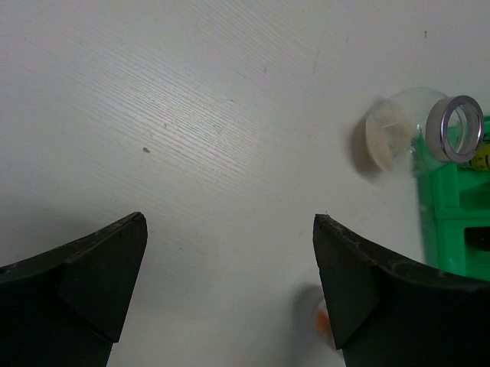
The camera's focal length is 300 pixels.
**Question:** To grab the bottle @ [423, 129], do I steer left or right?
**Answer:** right

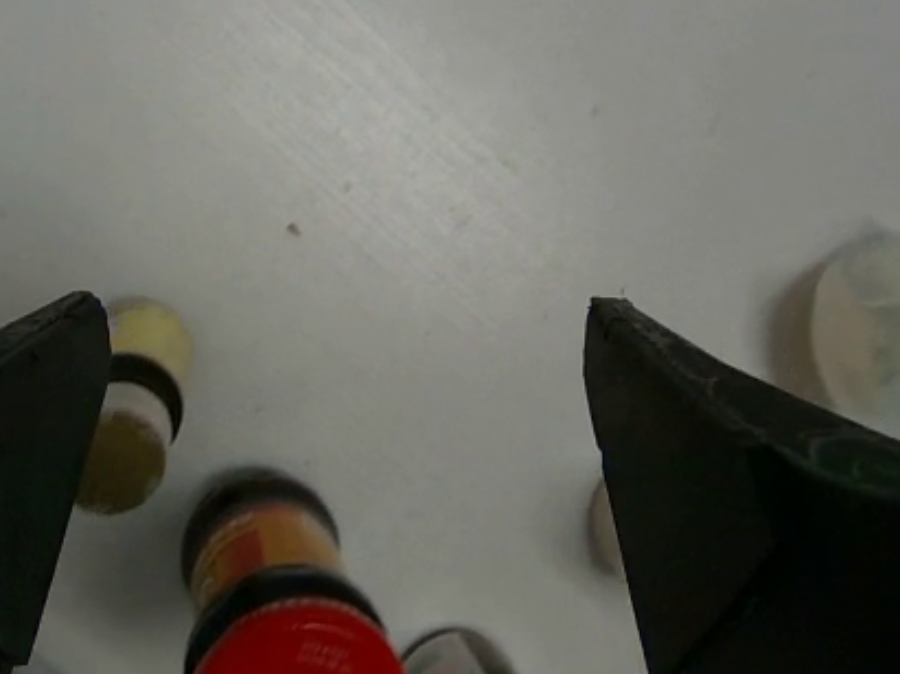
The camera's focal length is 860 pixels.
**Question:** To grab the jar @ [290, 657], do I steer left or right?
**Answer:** left

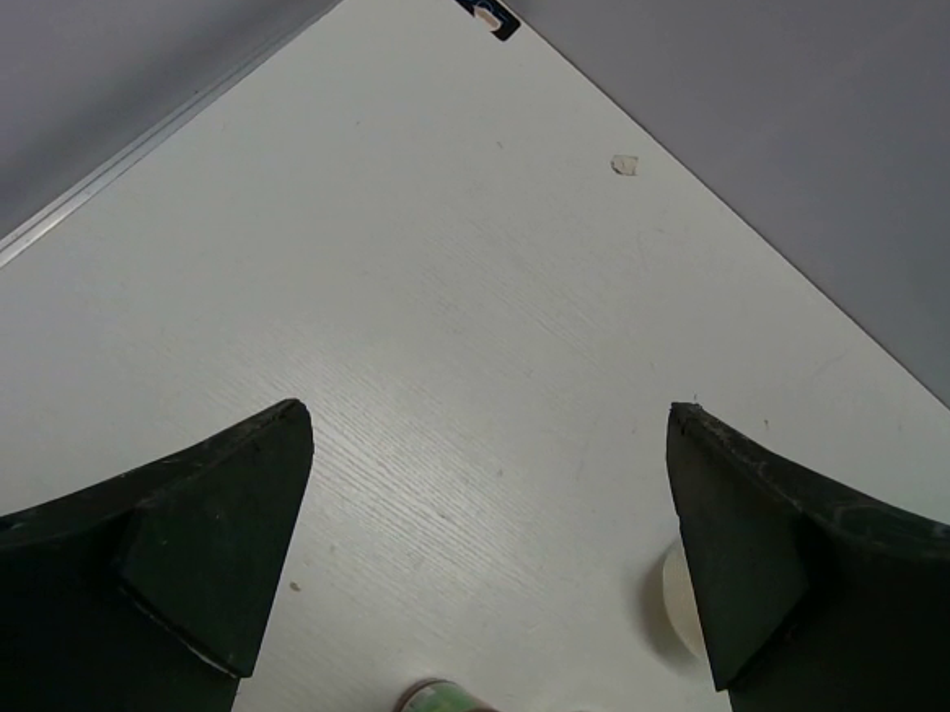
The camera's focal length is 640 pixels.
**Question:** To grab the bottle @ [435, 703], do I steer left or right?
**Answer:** left

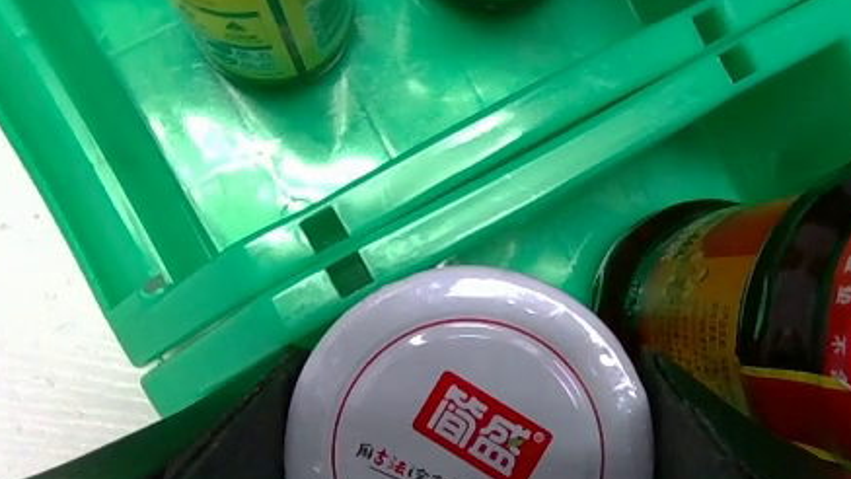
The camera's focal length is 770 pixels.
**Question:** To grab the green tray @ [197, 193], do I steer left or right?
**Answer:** left

